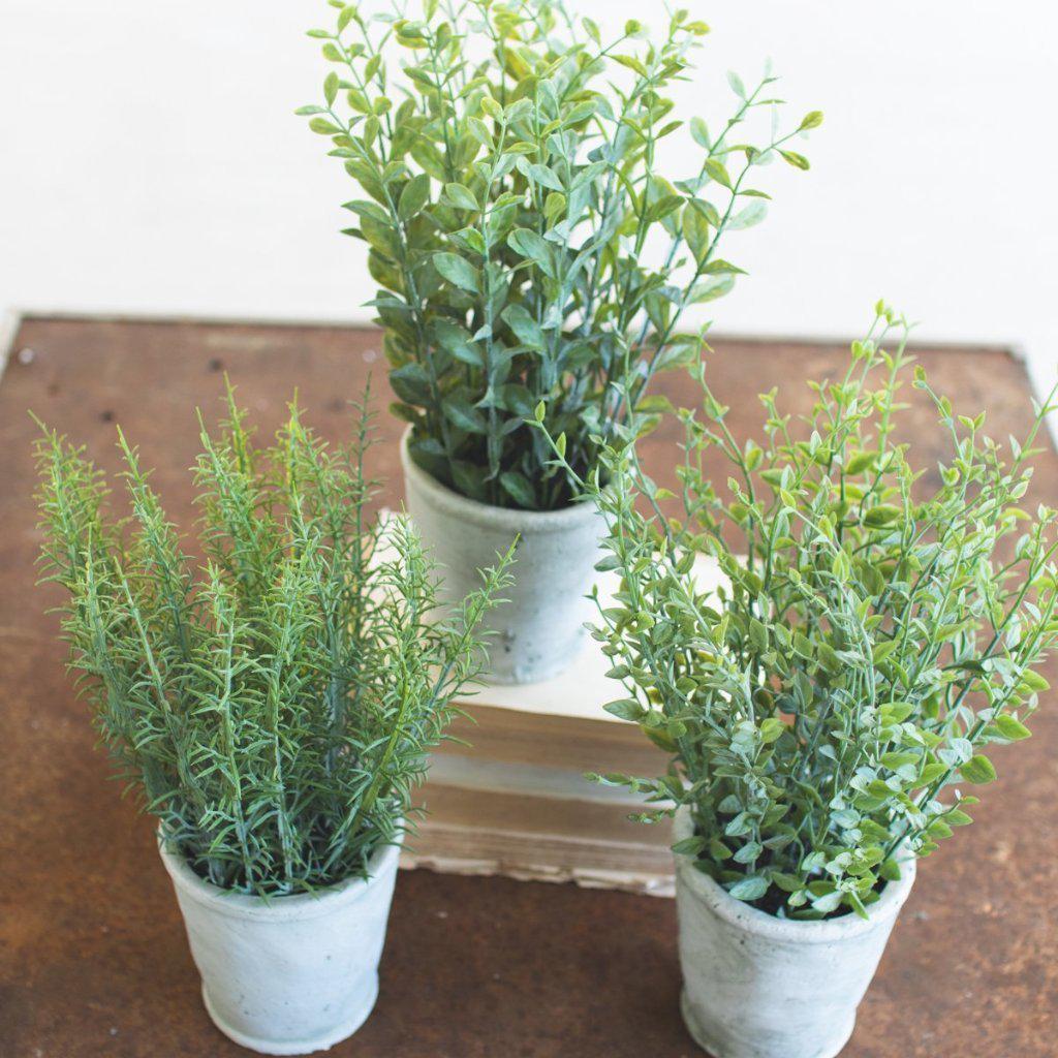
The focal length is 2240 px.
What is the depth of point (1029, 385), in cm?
126.8
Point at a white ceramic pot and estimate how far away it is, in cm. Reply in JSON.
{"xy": [534, 571], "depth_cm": 87.9}
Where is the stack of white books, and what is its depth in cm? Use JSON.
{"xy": [545, 785], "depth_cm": 95.0}
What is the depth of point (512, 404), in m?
0.852
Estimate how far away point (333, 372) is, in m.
1.257
